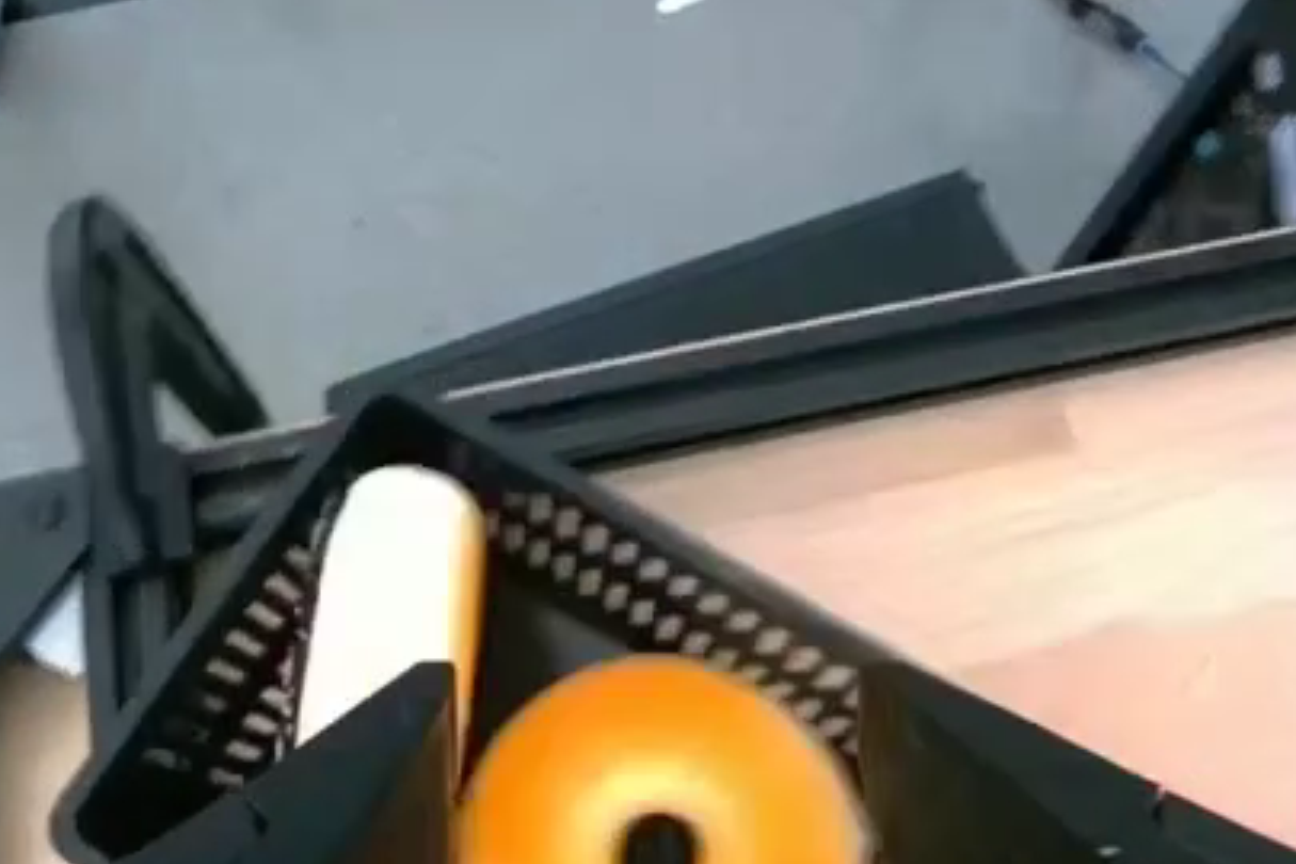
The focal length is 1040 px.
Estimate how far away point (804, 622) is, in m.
0.195
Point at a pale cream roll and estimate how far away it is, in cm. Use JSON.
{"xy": [392, 584], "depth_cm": 17.0}
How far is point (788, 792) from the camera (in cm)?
19.8
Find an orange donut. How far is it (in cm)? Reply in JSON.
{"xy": [644, 859], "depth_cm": 19.9}
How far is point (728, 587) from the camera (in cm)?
19.8
